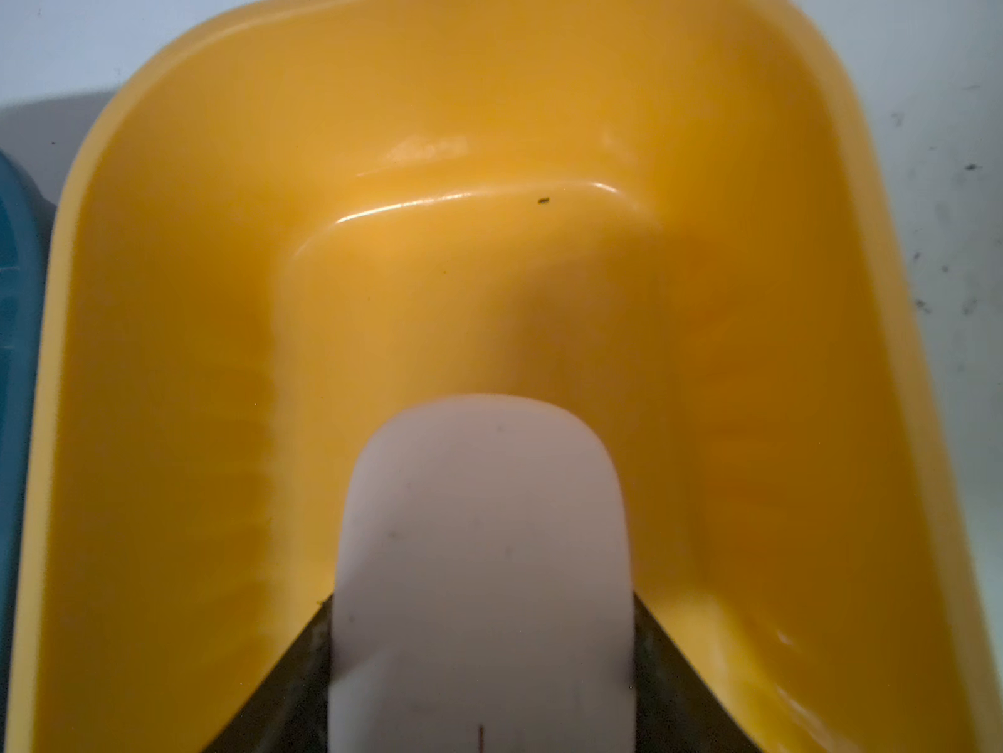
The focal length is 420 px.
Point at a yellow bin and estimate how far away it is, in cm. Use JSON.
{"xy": [387, 205], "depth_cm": 14.7}
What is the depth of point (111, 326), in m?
0.096
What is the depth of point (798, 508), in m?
0.096
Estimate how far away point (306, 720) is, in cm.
7.7
